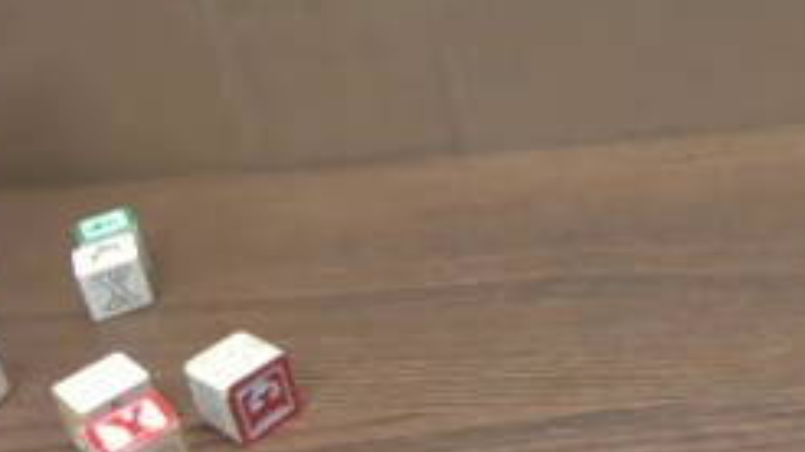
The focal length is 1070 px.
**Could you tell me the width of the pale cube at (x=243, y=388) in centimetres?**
Probably around 3.9 cm.

